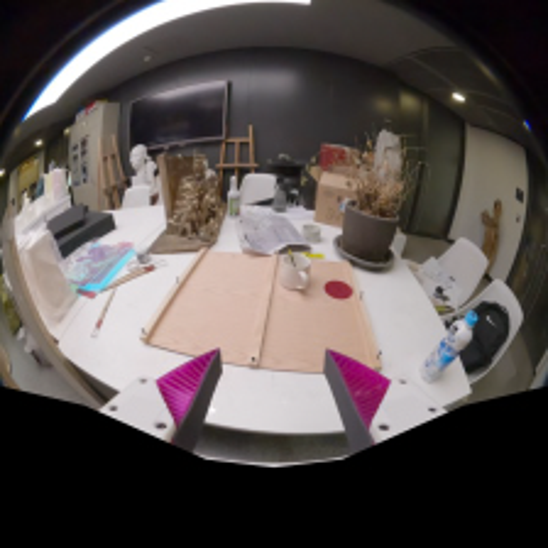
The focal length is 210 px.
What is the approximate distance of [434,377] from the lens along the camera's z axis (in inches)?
13.84

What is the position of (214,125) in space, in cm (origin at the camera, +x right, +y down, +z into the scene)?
(-75.3, -180.4, 208.5)

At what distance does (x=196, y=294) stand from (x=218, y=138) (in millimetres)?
2382

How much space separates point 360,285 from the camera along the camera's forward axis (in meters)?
0.683

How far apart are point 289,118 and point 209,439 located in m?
3.187

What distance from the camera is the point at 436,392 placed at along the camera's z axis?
333 mm

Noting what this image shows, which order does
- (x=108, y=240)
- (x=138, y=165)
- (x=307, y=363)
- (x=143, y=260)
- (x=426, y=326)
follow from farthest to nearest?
(x=138, y=165)
(x=108, y=240)
(x=143, y=260)
(x=426, y=326)
(x=307, y=363)

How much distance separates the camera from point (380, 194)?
0.707m

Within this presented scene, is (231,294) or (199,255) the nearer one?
(231,294)

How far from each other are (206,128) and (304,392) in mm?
2808

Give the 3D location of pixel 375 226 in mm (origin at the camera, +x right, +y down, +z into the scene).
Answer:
(349, -162, 675)

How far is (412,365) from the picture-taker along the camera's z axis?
1.361 feet

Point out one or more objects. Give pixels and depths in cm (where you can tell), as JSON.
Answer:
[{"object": "brown sculpture", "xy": [196, 201], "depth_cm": 78.4}, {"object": "small glass cup", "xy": [294, 265]}, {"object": "white table", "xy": [275, 412], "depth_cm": 33.9}, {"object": "plastic water bottle", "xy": [444, 351]}, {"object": "tan mat", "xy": [245, 307], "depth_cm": 57.1}, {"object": "red coaster", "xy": [338, 289], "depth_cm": 65.2}]

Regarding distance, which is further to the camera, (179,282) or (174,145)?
(174,145)

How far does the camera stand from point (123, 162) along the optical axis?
7.051ft

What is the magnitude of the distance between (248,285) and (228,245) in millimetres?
279

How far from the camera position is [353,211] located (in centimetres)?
71.1

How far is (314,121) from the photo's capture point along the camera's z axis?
7.012 ft
